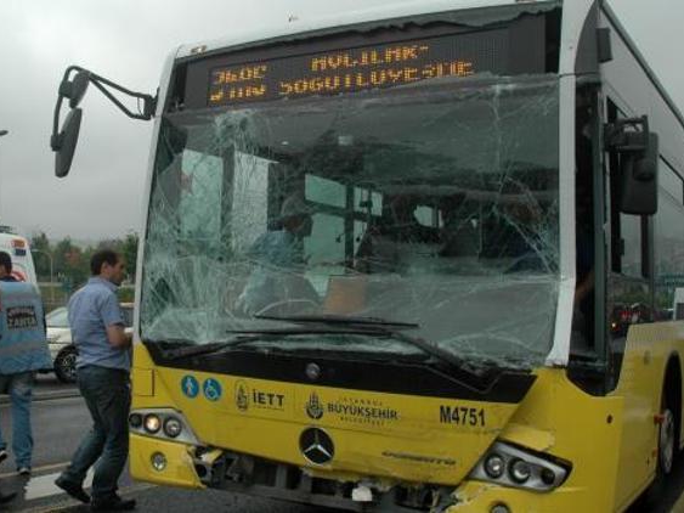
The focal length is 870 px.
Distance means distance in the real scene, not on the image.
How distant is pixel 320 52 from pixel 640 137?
1728 millimetres

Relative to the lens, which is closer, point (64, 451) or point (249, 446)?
point (249, 446)

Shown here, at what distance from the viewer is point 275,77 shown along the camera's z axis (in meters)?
4.79

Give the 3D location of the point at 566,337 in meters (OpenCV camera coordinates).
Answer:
(0.97, 0.35, 3.75)

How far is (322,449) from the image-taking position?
14.0 ft

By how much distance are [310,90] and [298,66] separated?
0.19 metres

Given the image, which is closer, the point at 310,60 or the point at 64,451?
the point at 310,60

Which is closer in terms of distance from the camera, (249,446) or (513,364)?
(513,364)

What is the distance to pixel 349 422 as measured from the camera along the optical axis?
4157mm

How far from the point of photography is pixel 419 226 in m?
4.20

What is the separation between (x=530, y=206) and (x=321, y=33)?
1.56 meters

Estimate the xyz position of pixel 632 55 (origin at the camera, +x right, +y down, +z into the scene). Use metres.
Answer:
(1.70, -1.18, 5.11)

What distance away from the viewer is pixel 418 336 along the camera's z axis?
13.0 feet

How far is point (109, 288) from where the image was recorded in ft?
19.3

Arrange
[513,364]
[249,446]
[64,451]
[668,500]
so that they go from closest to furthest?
[513,364]
[249,446]
[668,500]
[64,451]

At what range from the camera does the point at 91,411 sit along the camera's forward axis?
5.86 m

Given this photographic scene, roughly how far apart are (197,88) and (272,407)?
194 cm

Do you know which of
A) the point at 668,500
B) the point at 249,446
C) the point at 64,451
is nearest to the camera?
the point at 249,446

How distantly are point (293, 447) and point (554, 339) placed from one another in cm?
144

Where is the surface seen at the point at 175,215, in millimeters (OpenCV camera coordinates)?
(-942, -230, 4891)

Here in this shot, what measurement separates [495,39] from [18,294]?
4560 millimetres

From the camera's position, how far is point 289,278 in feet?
14.5

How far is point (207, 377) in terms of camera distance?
4.52 m
